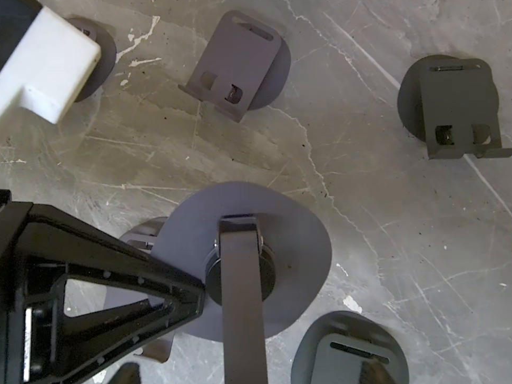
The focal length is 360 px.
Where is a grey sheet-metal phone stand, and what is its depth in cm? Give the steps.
Location: (449, 98)
Edges: (453, 58), (456, 158)
Span in the image = sqrt((456 - 453)^2 + (158 - 58)^2) = 100 px
Real span ≈ 8.4 cm
Distance = focal length * real span / span in the image = 360 * 8.4 / 100 = 30.2 cm
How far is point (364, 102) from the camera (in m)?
0.320
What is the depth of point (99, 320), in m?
0.146
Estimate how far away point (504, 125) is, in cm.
30.6
